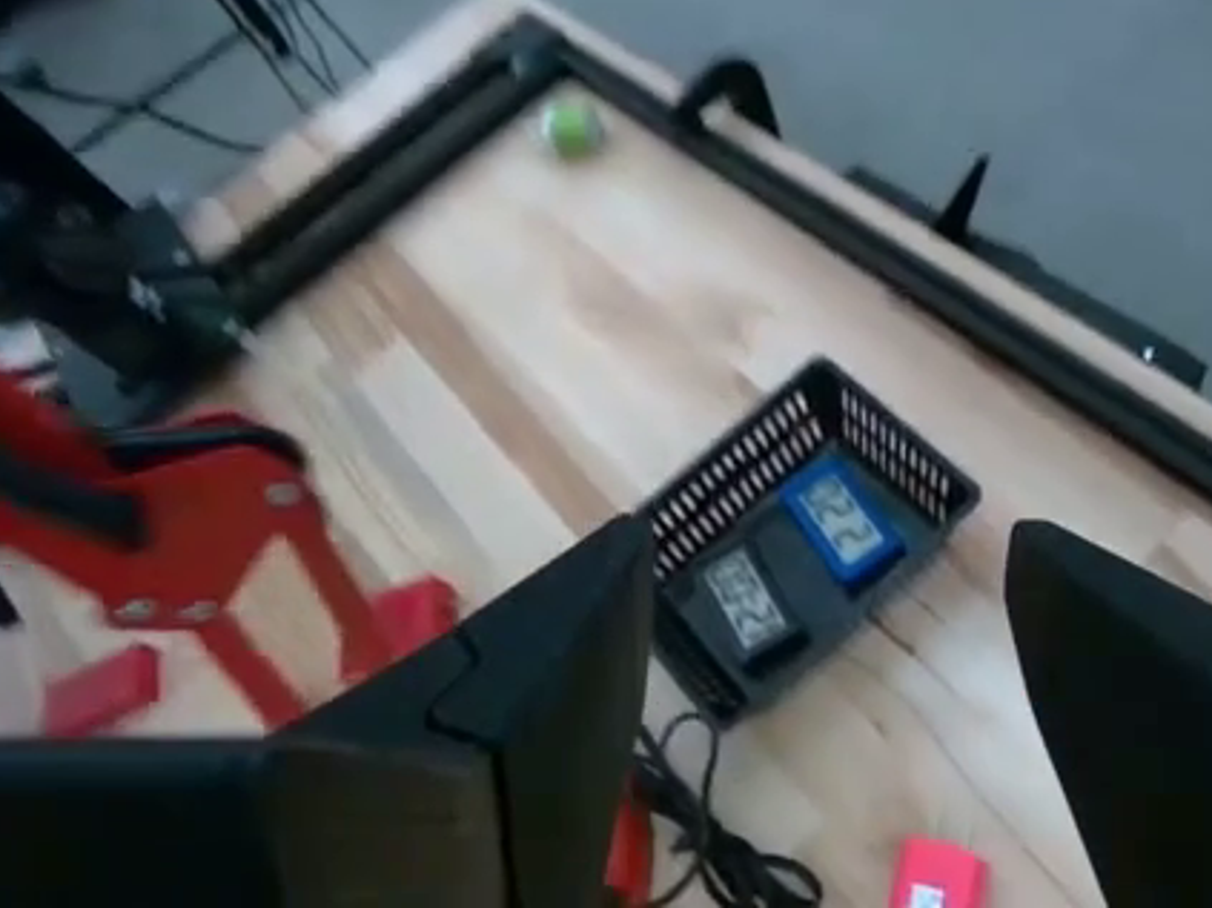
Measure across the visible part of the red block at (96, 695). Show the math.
Physical size ≈ 7.3 cm
Edge pixels: (42, 721), (160, 667)
Size in the image = √((160 - 42)² + (721 - 667)²) = 130 px
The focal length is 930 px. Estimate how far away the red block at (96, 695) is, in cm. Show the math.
Distance = focal length × physical size / size in the image = 930 × 7.3 / 130 = 52.2 cm
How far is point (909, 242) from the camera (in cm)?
54.8
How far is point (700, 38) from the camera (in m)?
2.246
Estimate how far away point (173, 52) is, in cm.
253.8
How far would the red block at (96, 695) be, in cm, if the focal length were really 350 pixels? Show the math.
Distance = focal length × physical size / size in the image = 350 × 7.3 / 130 = 19.7 cm
